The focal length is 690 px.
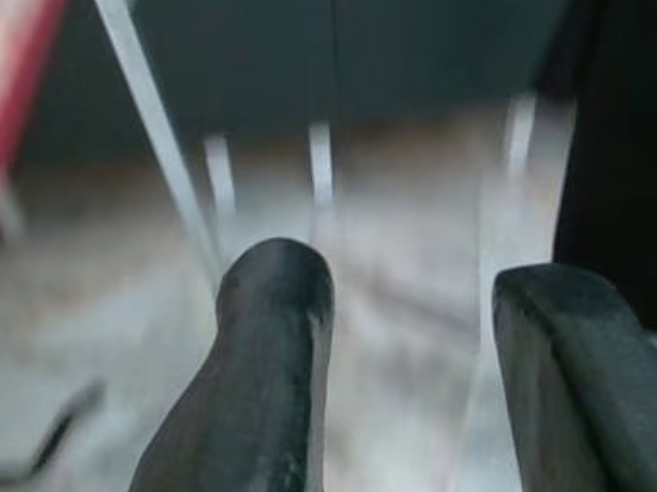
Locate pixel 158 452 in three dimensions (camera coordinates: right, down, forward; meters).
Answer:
(-0.016, 0.019, 0.064)

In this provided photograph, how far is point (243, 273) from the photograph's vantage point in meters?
0.096

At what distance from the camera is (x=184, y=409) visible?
0.224ft

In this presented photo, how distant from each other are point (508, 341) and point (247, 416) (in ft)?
0.149

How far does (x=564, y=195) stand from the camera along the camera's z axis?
2.890ft

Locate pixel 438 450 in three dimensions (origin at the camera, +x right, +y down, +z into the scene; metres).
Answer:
(0.158, 0.294, 0.979)

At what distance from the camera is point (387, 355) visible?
110.6 centimetres

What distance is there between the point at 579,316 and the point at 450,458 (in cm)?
94.9

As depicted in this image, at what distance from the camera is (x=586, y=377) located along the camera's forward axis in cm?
6.8

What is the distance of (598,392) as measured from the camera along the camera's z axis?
0.066 meters

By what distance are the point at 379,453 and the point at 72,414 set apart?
422 millimetres

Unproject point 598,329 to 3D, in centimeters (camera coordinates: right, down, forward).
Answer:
(2.9, 0.9, 7.3)

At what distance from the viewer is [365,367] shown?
1.087 metres

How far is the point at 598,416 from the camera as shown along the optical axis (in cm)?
6.5

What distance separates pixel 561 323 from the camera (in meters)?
0.076
